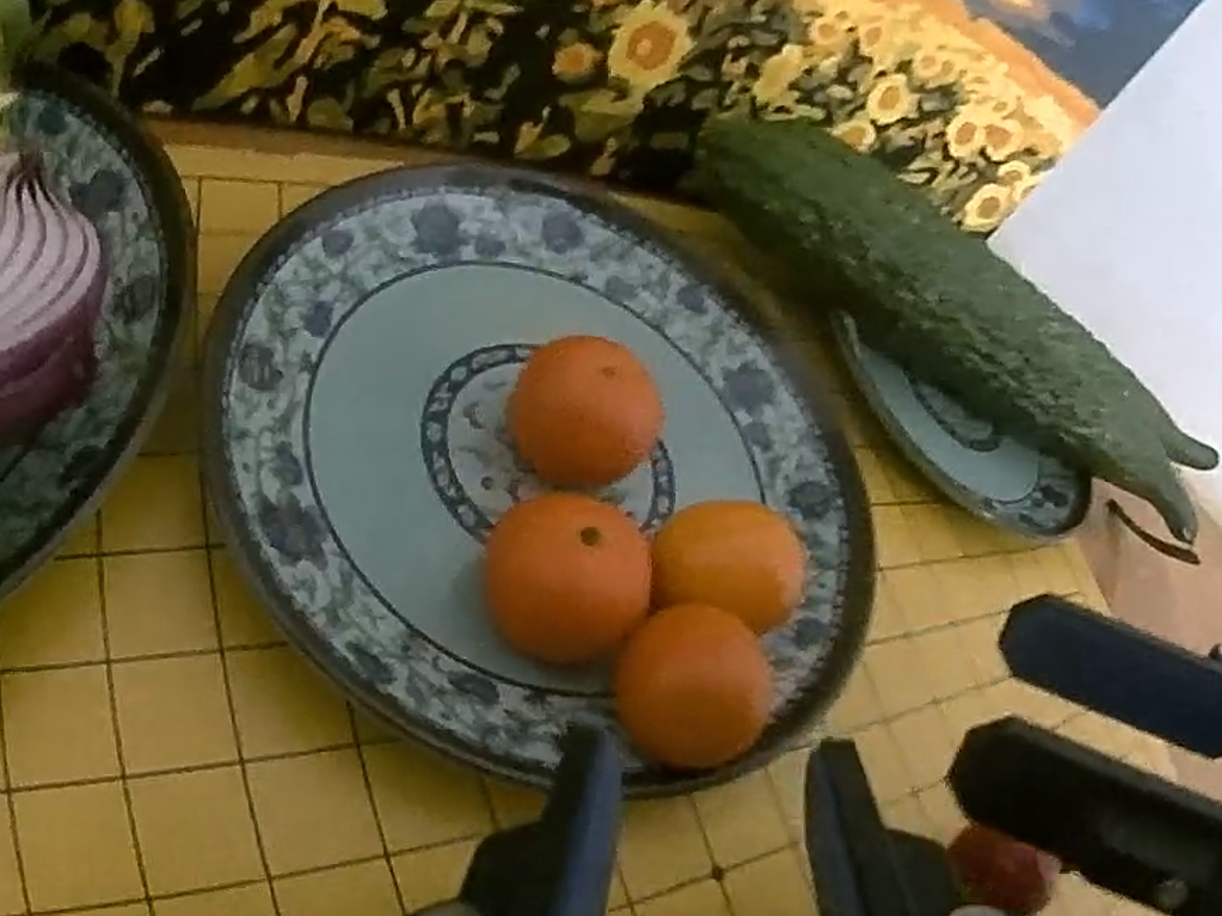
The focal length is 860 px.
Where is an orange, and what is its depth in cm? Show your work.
Position in the image: (568, 562)
Endpoints: (567, 495), (567, 665)
Size in pixels = 665 - 495 = 170 px
True size ≈ 3.4 cm
Distance from the camera = focal length * true size / size in pixels = 860 * 3.4 / 170 = 17.2 cm
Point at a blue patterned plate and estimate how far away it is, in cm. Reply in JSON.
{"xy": [1004, 479], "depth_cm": 32.5}
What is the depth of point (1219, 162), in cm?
34.7
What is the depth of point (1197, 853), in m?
0.104
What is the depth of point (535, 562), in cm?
16.2
